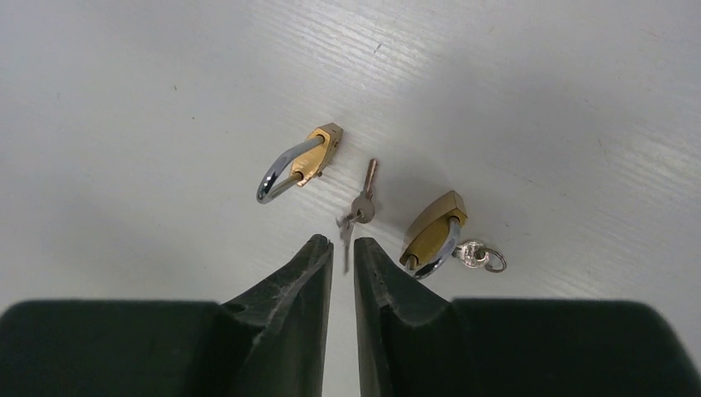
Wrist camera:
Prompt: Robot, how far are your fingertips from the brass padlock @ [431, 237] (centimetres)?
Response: 3.9cm

